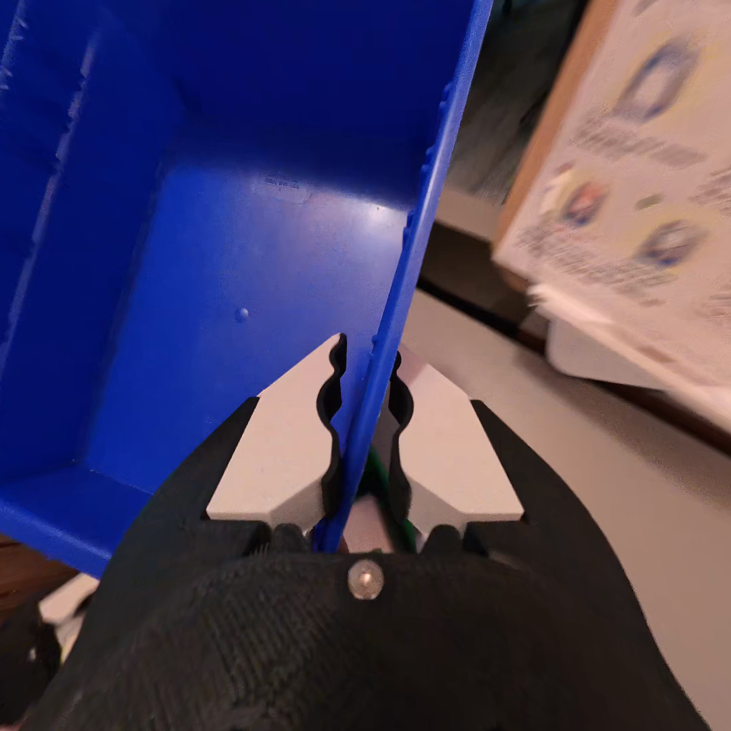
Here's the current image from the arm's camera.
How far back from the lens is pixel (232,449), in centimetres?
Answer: Roughly 8 cm.
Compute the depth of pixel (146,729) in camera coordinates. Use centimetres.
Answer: Pixel (146,729) sits about 4 cm away.
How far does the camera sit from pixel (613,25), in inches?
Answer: 7 in, roughly.
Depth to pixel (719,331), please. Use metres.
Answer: 0.20 m, roughly.
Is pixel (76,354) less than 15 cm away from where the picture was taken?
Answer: no
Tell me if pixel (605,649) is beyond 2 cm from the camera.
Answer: yes
